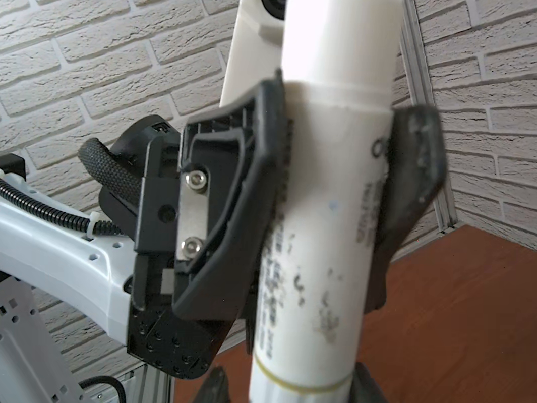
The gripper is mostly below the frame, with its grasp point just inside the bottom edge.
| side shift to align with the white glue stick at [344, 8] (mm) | 11 to the right |
